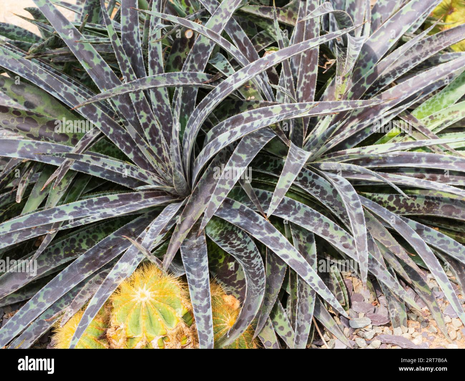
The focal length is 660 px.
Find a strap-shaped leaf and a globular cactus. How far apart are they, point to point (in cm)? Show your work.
Strap-shaped leaf: pixel (125, 267), depth ≈ 97.2 cm
Globular cactus: pixel (150, 312), depth ≈ 94.7 cm
Difference in the image plane ≈ 7.3 cm
Depth difference = 97.2 - 94.7 = 2.5 cm
Total distance = sqrt(difference in the image plane^2 + depth difference^2) = sqrt(7.3^2 + 2.5^2) = 7.7 cm
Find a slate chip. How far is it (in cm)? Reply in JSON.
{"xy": [400, 342], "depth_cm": 111.1}
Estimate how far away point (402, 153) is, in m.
1.05
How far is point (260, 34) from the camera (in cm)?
120.4
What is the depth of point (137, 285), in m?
0.97
